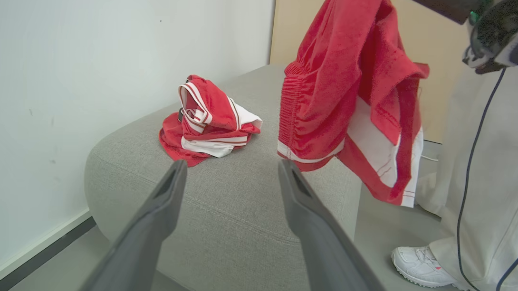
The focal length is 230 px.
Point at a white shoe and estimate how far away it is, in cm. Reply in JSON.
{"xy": [419, 268], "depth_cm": 56.3}
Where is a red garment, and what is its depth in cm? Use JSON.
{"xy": [214, 130], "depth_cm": 42.7}
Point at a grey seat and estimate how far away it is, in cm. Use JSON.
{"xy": [231, 252], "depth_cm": 35.5}
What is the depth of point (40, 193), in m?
0.54
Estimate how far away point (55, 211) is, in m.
0.58
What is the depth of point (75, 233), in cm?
64.3
